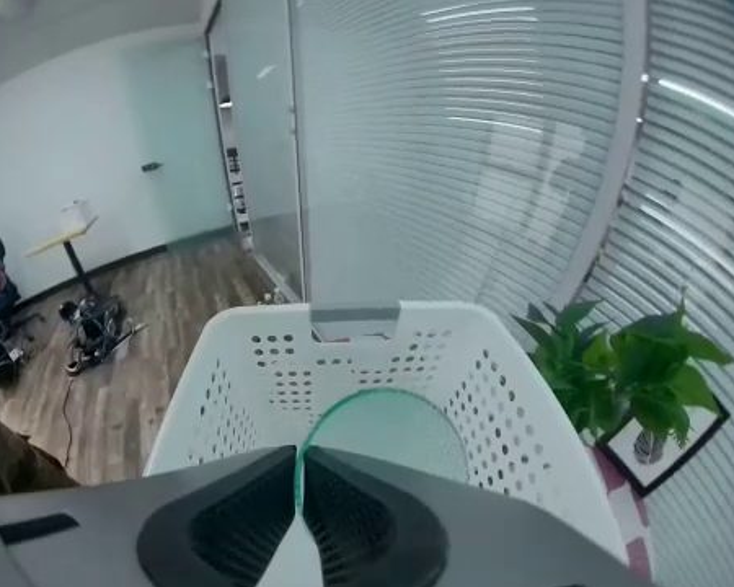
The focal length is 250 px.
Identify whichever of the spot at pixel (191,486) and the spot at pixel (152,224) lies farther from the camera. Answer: The spot at pixel (152,224).
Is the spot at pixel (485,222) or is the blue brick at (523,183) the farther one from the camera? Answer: There isn't a blue brick in this view.
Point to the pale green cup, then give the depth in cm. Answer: This photo doesn't show any pale green cup.
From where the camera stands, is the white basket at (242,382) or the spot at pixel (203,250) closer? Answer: The white basket at (242,382).
